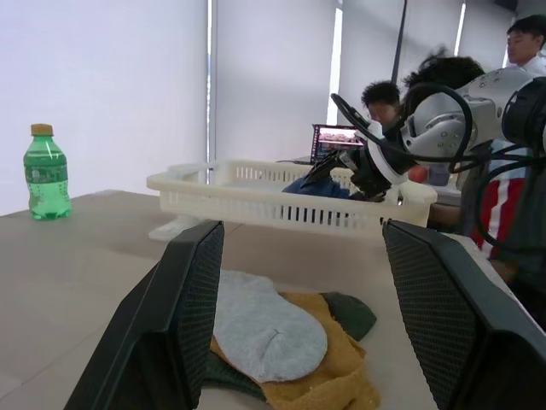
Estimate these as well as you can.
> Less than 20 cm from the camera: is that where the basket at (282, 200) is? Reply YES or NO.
NO
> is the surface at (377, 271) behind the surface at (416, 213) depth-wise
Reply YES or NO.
YES
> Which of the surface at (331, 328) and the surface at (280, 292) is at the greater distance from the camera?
The surface at (280, 292), I'd say.
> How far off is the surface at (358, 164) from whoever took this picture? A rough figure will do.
Around 44 cm.
